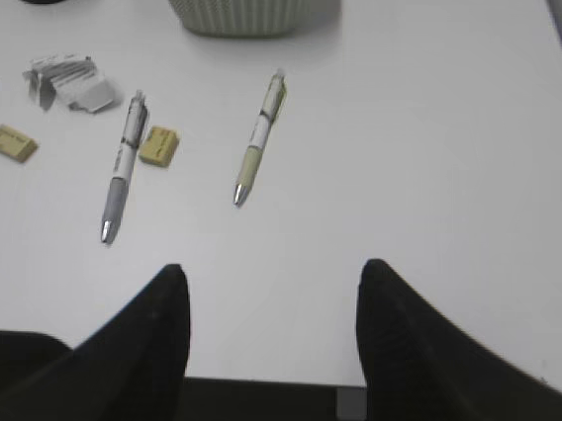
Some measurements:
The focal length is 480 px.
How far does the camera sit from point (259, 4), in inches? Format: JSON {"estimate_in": 16.5}
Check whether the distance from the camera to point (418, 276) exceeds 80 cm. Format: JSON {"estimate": false}
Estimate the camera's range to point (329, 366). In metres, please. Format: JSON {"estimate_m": 0.333}
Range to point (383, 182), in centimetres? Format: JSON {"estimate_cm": 39.7}
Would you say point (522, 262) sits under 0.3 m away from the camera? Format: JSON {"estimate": false}
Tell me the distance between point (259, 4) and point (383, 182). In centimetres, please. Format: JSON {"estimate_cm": 18.8}
